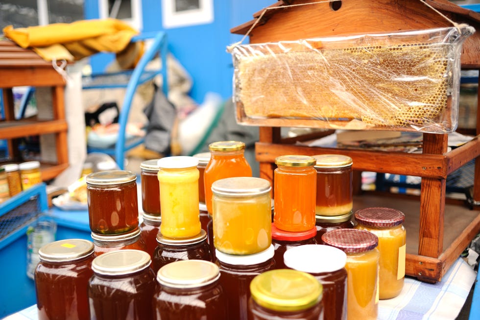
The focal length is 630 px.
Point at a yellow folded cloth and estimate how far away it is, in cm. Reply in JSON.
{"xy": [73, 38], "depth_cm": 224.6}
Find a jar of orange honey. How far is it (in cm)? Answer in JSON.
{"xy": [386, 246], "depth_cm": 97.8}
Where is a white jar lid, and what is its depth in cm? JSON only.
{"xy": [315, 258], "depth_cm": 83.1}
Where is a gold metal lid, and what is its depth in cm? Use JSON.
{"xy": [286, 290], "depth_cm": 73.9}
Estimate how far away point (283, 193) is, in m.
0.933
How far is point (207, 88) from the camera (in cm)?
316.8
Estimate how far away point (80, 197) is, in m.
1.735
